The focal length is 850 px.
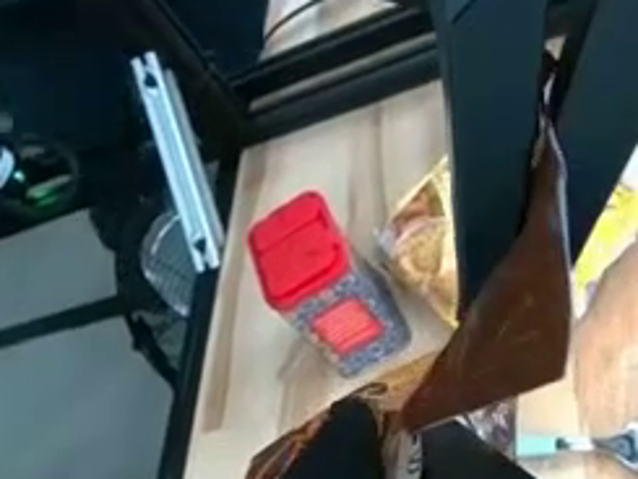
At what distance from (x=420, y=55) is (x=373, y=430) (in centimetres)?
51.3

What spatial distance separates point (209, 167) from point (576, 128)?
0.568m

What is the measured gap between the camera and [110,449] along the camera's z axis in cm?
171.2

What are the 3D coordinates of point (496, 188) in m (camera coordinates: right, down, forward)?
(0.021, -0.006, 0.103)

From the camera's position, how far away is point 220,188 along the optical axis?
638mm

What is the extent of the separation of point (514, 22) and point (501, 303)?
3.2 centimetres

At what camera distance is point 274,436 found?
1.536 ft

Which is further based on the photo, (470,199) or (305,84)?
(305,84)

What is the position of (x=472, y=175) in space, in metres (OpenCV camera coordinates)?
(0.018, -0.008, 0.103)

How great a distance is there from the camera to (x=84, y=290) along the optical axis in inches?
82.64

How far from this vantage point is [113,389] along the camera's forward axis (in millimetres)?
1822

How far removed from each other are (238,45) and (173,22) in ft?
0.379

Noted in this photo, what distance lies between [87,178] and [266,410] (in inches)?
12.98

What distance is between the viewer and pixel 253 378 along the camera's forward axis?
0.503 meters

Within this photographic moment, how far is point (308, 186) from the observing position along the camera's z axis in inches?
23.11

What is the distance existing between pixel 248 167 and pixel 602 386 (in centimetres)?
32.9

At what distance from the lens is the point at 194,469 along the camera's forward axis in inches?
19.06

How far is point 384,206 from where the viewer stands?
0.537m

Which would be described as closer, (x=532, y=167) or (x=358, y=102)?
(x=532, y=167)

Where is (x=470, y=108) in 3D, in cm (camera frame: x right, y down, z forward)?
(1.8, -1.5, 10.1)
